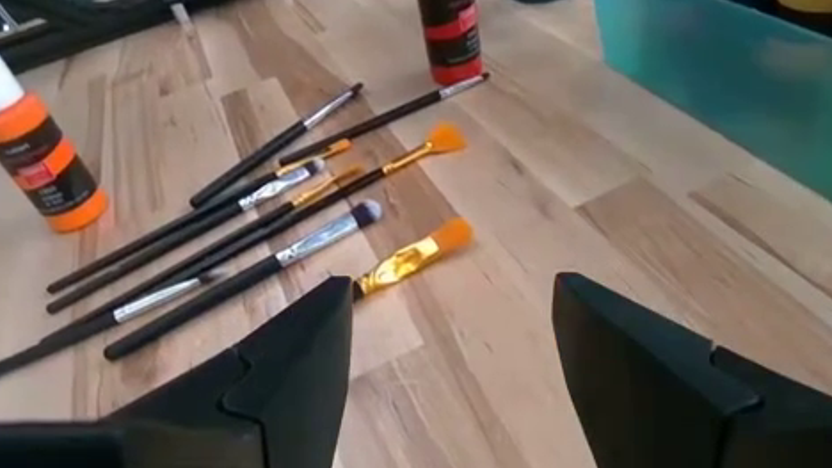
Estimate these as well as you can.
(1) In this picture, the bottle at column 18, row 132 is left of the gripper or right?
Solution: I'd say left.
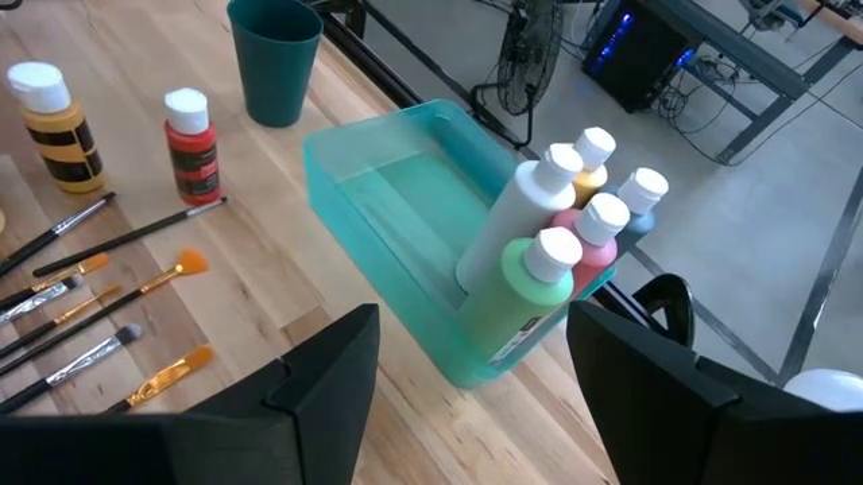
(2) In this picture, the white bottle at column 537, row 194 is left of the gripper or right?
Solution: I'd say right.
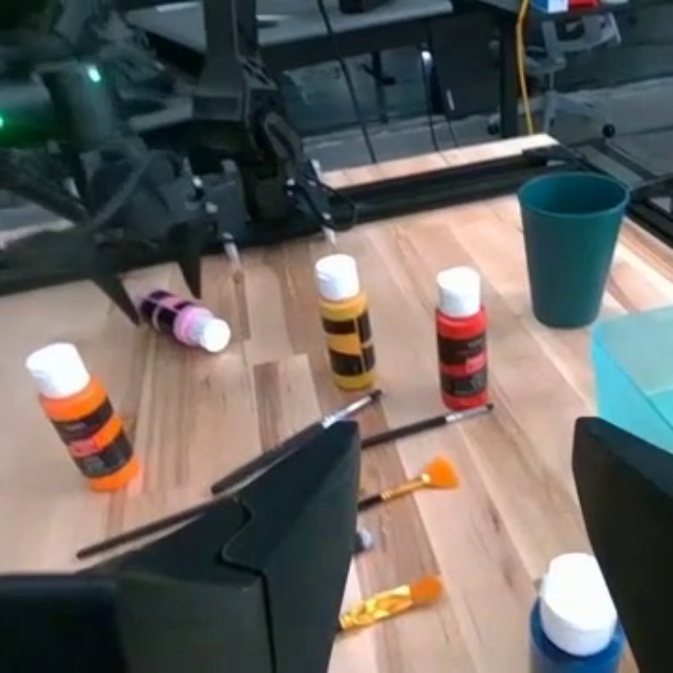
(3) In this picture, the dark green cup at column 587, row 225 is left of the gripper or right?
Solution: I'd say right.
